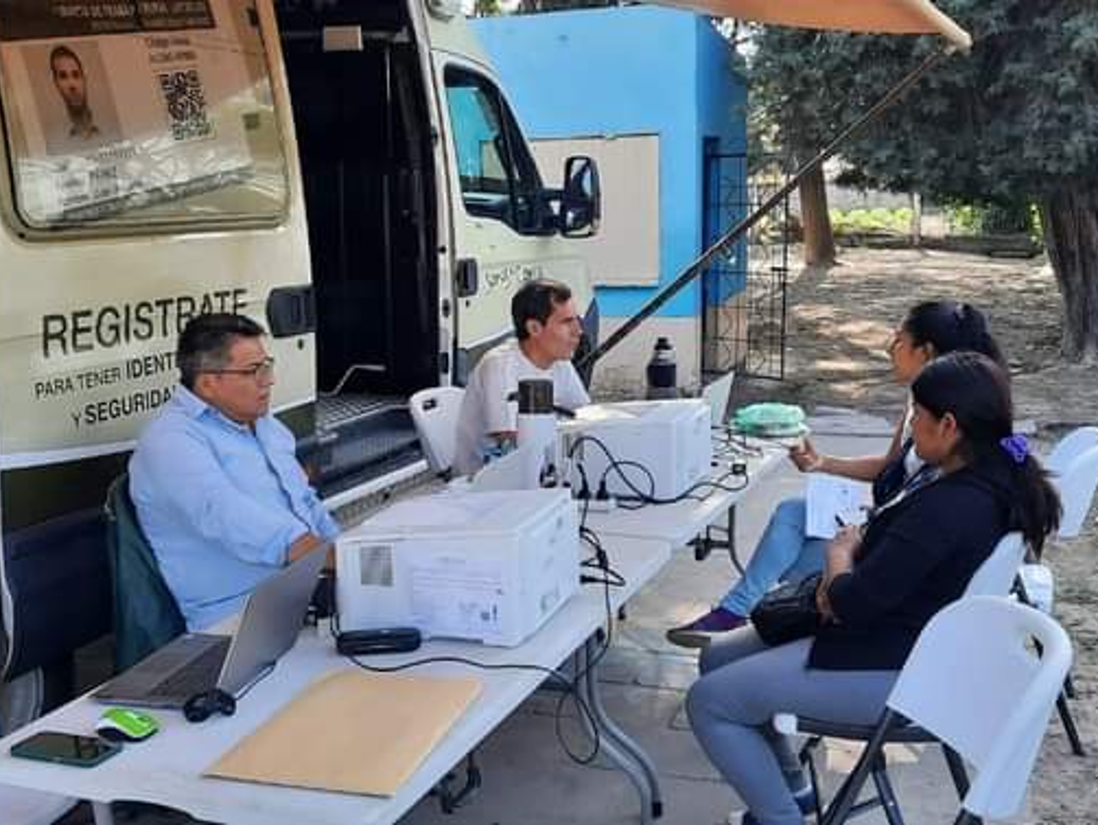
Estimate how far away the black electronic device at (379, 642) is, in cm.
242.6
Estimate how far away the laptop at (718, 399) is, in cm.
422.7
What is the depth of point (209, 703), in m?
2.174
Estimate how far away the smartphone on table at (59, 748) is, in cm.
205.7
